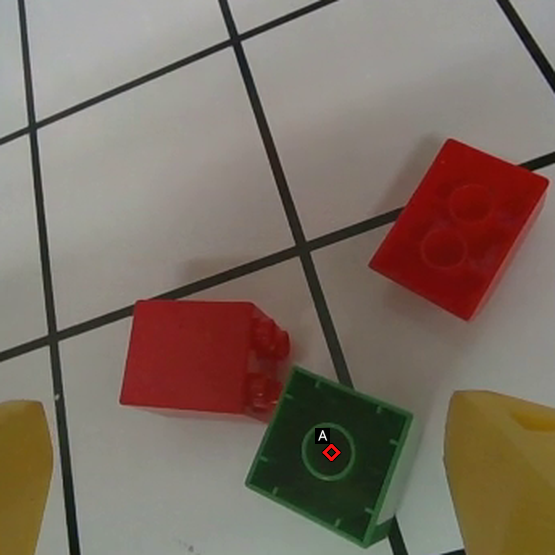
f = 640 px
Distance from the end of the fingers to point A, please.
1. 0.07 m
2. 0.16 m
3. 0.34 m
1.

